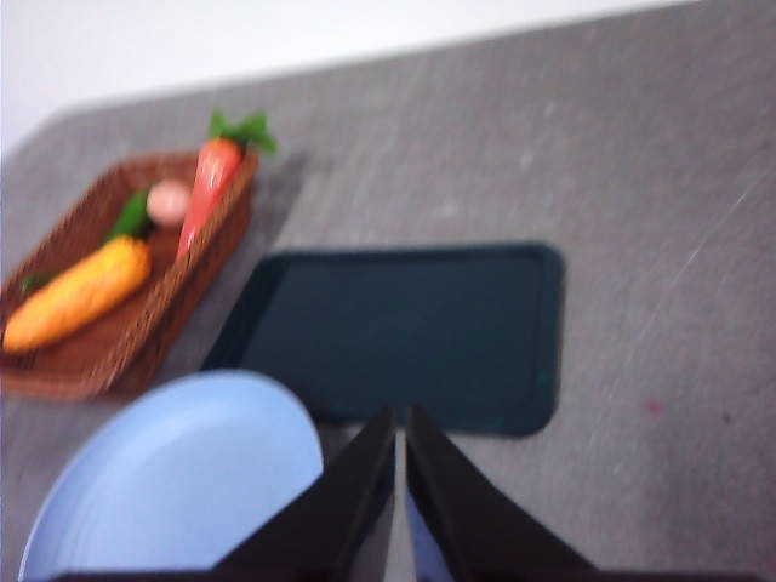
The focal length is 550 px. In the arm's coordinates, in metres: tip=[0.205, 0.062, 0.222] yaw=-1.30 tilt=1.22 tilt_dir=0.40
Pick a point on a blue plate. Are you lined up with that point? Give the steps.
Blue plate: pixel (169, 474)
Spot straight below the gripper: below the picture
Error right in the picture ≈ -0.230 m
Error up in the picture ≈ 0.122 m
Picture right, in the arm's axes = (cos(yaw), sin(yaw)) = (cos(-1.30), sin(-1.30)) = (0.267, -0.964)
Picture up, in the arm's axes = (-sin(yaw), cos(yaw)) = (0.964, 0.267)
Move = error right × picture right + error up × picture up = -0.230 × (0.267, -0.964) + 0.122 × (0.964, 0.267) = (0.056, 0.254) m
Goal = tip + move = (0.205, 0.062) + (0.056, 0.254) = (0.261, 0.316) m
Distance to move = √(0.056² + 0.254²) = 0.260 m
Lined up (within 0.02 m)? 0.260 ≥ 0.02, so no
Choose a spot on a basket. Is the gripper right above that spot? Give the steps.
Basket: pixel (132, 353)
Spot straight below the gripper: below the picture
Error right in the picture ≈ -0.241 m
Error up in the picture ≈ 0.185 m
Picture right, in the arm's axes = (cos(yaw), sin(yaw)) = (cos(-1.30), sin(-1.30)) = (0.267, -0.964)
Picture up, in the arm's axes = (-sin(yaw), cos(yaw)) = (0.964, 0.267)
Move = error right × picture right + error up × picture up = -0.241 × (0.267, -0.964) + 0.185 × (0.964, 0.267) = (0.114, 0.282) m
Goal = tip + move = (0.205, 0.062) + (0.114, 0.282) = (0.319, 0.344) m
Distance to move = √(0.114² + 0.282²) = 0.304 m
Lined up (within 0.02 m)? 0.304 ≥ 0.02, so no
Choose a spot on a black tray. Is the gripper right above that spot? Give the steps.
Black tray: pixel (399, 335)
Spot straight below the gripper: below the picture
Error right in the picture ≈ -0.061 m
Error up in the picture ≈ 0.202 m
Picture right, in the arm's axes = (cos(yaw), sin(yaw)) = (cos(-1.30), sin(-1.30)) = (0.267, -0.964)
Picture up, in the arm's axes = (-sin(yaw), cos(yaw)) = (0.964, 0.267)
Move = error right × picture right + error up × picture up = -0.061 × (0.267, -0.964) + 0.202 × (0.964, 0.267) = (0.178, 0.113) m
Goal = tip + move = (0.205, 0.062) + (0.178, 0.113) = (0.383, 0.175) m
Distance to move = √(0.178² + 0.113²) = 0.211 m
Lined up (within 0.02 m)? 0.211 ≥ 0.02, so no
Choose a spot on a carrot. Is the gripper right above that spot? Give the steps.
Carrot: pixel (214, 182)
Spot straight below the gripper: below the picture
Error right in the picture ≈ -0.212 m
Error up in the picture ≈ 0.363 m
Picture right, in the arm's axes = (cos(yaw), sin(yaw)) = (cos(-1.30), sin(-1.30)) = (0.267, -0.964)
Picture up, in the arm's axes = (-sin(yaw), cos(yaw)) = (0.964, 0.267)
Move = error right × picture right + error up × picture up = -0.212 × (0.267, -0.964) + 0.363 × (0.964, 0.267) = (0.293, 0.301) m
Goal = tip + move = (0.205, 0.062) + (0.293, 0.301) = (0.498, 0.363) m
Distance to move = √(0.293² + 0.301²) = 0.420 m
Lined up (within 0.02 m)? 0.420 ≥ 0.02, so no
